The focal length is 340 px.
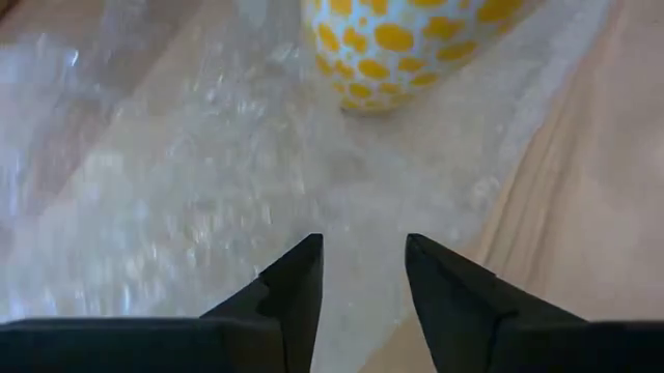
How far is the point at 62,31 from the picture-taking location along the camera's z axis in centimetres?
14.7

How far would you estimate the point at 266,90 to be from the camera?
165mm

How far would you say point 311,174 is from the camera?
0.16 m

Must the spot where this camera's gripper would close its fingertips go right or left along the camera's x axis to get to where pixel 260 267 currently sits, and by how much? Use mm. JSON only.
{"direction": "left", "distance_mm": 43}

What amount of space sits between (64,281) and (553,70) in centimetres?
28.5

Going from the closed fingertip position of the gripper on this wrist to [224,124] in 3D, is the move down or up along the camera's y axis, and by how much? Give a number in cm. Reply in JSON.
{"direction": "up", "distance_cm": 5.0}

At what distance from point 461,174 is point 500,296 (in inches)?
4.99

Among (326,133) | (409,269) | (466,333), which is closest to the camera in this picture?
(466,333)

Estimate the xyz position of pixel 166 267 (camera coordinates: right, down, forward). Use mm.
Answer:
(-71, 33, 141)

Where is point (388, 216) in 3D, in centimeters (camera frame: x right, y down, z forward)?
(2.7, 1.3, 16.9)

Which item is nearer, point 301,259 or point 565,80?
point 301,259

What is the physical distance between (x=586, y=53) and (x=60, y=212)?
0.31 meters

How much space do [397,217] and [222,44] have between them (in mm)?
122

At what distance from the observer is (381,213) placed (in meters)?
0.17

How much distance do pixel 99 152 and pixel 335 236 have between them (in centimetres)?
11.0

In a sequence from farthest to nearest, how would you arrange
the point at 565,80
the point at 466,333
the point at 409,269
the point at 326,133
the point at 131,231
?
the point at 565,80, the point at 326,133, the point at 131,231, the point at 409,269, the point at 466,333

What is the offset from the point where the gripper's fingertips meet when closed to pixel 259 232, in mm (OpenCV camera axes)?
(-44, 0, 43)

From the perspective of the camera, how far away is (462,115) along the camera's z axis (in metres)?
0.19

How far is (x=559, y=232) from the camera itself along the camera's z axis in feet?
0.63

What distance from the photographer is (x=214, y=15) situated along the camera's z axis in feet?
0.54

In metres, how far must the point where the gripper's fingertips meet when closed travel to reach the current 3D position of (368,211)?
0.06

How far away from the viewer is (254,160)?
158mm

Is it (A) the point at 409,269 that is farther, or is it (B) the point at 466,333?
(A) the point at 409,269

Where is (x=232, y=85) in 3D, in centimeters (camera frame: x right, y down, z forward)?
(-4.9, -5.0, 16.1)

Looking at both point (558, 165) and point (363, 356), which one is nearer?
point (363, 356)

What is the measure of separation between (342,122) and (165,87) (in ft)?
0.28

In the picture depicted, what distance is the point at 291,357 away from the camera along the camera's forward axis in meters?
0.06
